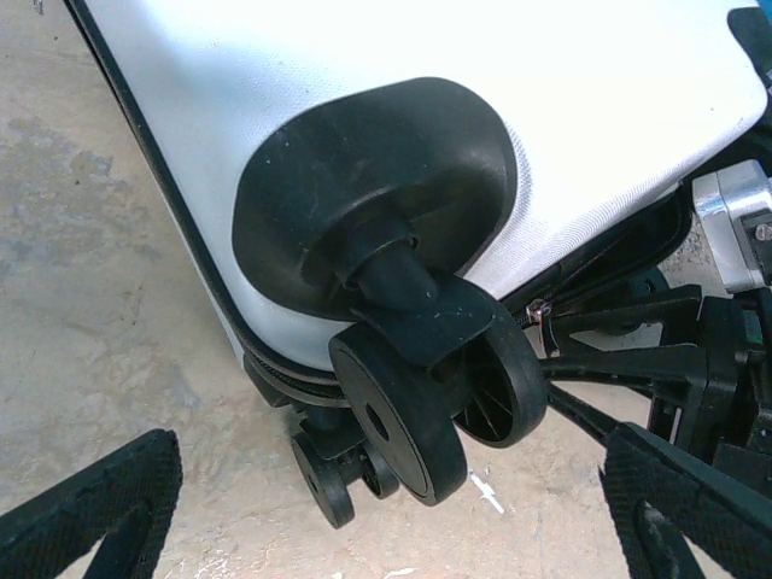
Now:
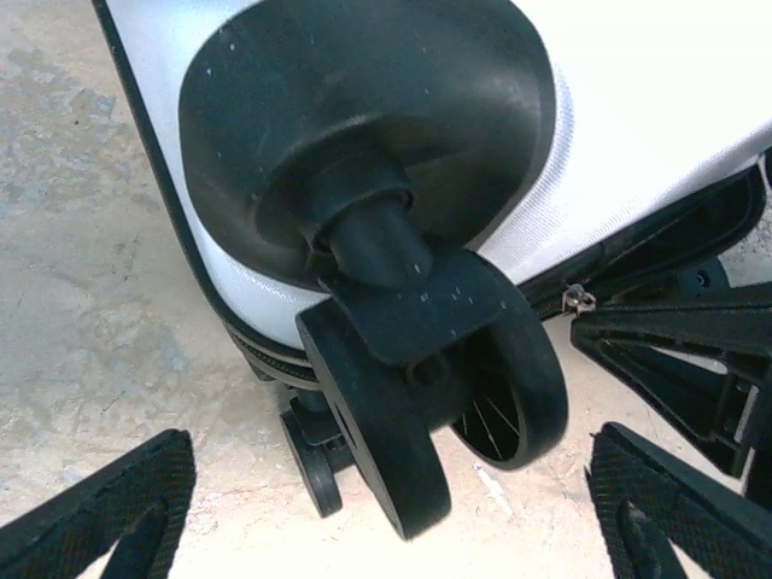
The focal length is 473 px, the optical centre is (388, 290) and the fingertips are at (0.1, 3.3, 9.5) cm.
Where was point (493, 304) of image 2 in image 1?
[487, 317]
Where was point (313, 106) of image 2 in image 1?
[349, 184]
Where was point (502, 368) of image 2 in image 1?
[495, 364]
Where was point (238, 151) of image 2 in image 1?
[293, 217]
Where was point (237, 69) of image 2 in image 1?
[290, 159]
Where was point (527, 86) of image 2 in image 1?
[495, 155]
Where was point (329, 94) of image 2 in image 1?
[360, 175]
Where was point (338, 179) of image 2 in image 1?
[365, 232]
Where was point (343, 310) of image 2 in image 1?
[376, 329]
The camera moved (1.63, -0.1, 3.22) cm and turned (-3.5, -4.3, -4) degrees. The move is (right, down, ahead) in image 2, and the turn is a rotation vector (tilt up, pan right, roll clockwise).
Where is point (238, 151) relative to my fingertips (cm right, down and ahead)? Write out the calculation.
In image 1: (293, 217)
Lens distortion: small
Corrected for the turn = (293, 217) rotated by (3.5, 4.3, 4) degrees = (335, 183)
Parallax in x = 335 - 238 = 97 px
Pixels from centre = 335 - 388 = -53 px
Depth = (focal length * move right - pixels from centre * move ahead) / parallax = (473 * 1.63 - (-53) * 3.22) / 97 = (770.99 - (-170.66)) / 97 = 941.65 / 97 = 9.7 cm
Right of the camera = (x - centre x) * depth / focal length = (238 - 388) * 9.7 / 473 = -3.1 cm
Down from the camera = (y - centre y) * depth / focal length = (151 - 290) * 9.7 / 473 = -2.9 cm
From the fingertips = (right, down, depth) - fingertips = (-3.1, -2.9, 9.7) - (0.1, 3.3, 9.5) = (-3.2, -6.2, 0.2) cm
Between the fingers? no
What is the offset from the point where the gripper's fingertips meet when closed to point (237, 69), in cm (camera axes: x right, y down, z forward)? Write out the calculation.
In image 1: (290, 159)
Lens distortion: small
Corrected for the turn = (290, 159) rotated by (3.5, 4.3, 4) degrees = (335, 124)
Parallax in x = 335 - 237 = 98 px
Pixels from centre = 335 - 388 = -53 px
Depth = (focal length * move right - pixels from centre * move ahead) / parallax = (473 * 1.63 - (-53) * 3.22) / 98 = (770.99 - (-170.66)) / 98 = 941.65 / 98 = 9.6 cm
Right of the camera = (x - centre x) * depth / focal length = (237 - 388) * 9.6 / 473 = -3.1 cm
Down from the camera = (y - centre y) * depth / focal length = (69 - 290) * 9.6 / 473 = -4.5 cm
From the fingertips = (right, down, depth) - fingertips = (-3.1, -4.5, 9.6) - (0.1, 3.3, 9.5) = (-3.2, -7.8, 0.1) cm
Between the fingers? no
